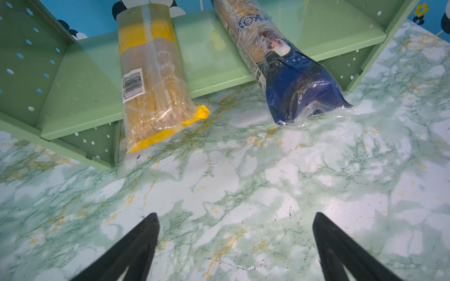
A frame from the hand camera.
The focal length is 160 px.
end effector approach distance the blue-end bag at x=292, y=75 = 3.6 inches
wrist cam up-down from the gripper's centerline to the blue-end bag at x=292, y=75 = Up by 2.5 inches
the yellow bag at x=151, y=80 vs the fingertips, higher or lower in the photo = Higher
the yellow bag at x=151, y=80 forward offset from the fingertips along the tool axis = 4.2 inches
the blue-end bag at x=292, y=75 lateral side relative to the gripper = Right
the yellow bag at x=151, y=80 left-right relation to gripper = Left
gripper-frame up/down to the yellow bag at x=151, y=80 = Up by 2.3 inches
